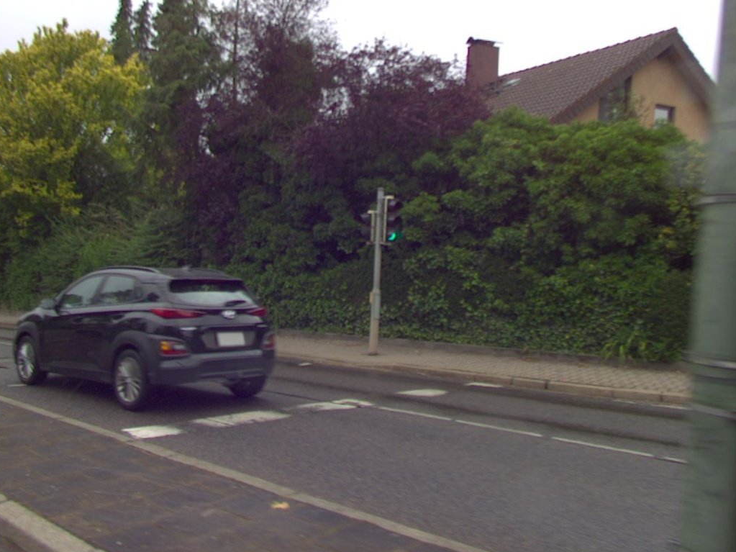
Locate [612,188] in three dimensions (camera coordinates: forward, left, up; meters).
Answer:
(12.30, -3.99, 1.40)

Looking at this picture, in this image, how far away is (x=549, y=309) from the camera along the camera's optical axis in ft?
42.0

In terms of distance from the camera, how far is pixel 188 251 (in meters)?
21.3

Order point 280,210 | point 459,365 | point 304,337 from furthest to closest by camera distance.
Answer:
point 280,210, point 459,365, point 304,337

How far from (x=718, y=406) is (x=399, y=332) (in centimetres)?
667

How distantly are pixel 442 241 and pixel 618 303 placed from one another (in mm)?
3558

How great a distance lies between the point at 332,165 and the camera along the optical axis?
50.9ft

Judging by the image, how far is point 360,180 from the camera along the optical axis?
15807 millimetres

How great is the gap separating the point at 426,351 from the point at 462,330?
0.78 m

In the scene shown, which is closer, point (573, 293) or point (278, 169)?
point (573, 293)

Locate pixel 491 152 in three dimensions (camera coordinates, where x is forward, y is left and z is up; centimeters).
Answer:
(1395, -232, 229)

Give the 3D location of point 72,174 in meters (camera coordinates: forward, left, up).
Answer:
(27.29, 11.68, 3.89)

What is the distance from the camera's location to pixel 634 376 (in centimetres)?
1091

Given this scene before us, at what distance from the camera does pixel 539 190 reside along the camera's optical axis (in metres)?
13.0

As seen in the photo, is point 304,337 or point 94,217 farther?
point 94,217

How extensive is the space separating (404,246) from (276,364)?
803 cm

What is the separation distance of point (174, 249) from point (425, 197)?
9322mm

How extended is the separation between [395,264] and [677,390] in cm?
624

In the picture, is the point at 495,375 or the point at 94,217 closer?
the point at 495,375

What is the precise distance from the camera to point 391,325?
1495cm

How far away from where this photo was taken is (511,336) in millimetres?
13187

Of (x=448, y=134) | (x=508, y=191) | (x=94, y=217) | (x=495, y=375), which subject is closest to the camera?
(x=495, y=375)

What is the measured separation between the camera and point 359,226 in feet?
51.6
